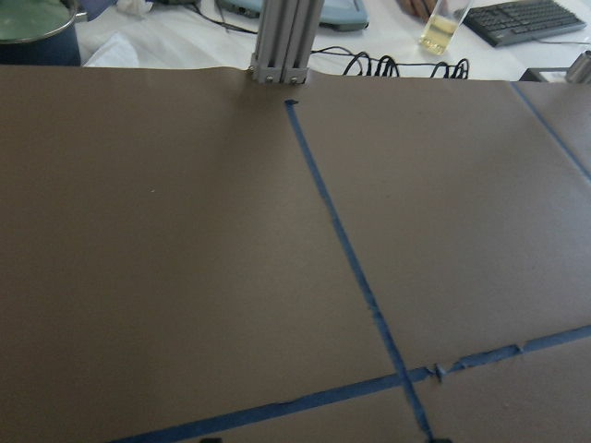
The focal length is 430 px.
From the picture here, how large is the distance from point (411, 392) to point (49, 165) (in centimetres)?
37.7

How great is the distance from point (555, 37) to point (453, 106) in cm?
73.6

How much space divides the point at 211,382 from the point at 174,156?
229 millimetres

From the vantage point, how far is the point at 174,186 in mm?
414

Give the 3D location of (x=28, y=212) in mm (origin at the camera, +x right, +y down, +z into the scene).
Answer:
(-227, -10, 363)

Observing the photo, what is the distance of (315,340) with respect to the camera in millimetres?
356

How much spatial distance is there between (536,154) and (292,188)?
1.199ft

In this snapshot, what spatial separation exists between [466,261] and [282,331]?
215 mm

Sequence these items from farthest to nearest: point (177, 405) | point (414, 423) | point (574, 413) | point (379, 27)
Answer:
point (379, 27) → point (574, 413) → point (414, 423) → point (177, 405)

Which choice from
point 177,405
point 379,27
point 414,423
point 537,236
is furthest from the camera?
point 379,27

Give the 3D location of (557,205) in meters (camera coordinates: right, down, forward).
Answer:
(0.325, -0.023, 0.534)

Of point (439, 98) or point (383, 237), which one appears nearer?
point (383, 237)

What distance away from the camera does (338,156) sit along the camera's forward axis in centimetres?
49.3

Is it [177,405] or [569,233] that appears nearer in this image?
[177,405]

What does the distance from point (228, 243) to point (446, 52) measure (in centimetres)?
75.4

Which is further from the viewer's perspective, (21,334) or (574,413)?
(574,413)

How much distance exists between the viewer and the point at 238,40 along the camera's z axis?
75.5 cm

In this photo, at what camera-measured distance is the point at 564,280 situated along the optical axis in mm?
461

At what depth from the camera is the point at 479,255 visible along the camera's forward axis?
45.4cm

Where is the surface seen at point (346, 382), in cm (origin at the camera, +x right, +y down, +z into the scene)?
(4.0, 12.6, 34.1)

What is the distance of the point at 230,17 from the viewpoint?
0.793 m

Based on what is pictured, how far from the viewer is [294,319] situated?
36.2cm

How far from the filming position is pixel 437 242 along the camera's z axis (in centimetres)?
45.1
